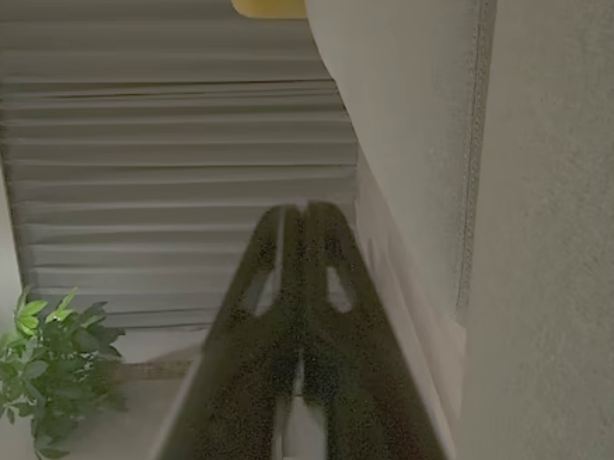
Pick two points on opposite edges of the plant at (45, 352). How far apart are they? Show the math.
Actual size: about 62.8 cm
Opposite edges: (15, 315), (94, 414)
Size in pixels = sqrt((94 - 15)^2 + (414 - 315)^2) = 127 px
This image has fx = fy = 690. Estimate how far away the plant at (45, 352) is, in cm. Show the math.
Distance from the camera = focal length * actual size / size in pixels = 690 * 62.8 / 127 = 341.2 cm
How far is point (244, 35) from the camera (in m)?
3.619
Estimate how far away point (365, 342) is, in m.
0.076
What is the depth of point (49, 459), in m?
3.255
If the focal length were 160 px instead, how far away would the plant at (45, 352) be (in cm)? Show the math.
Distance from the camera = focal length * actual size / size in pixels = 160 * 62.8 / 127 = 79.1 cm
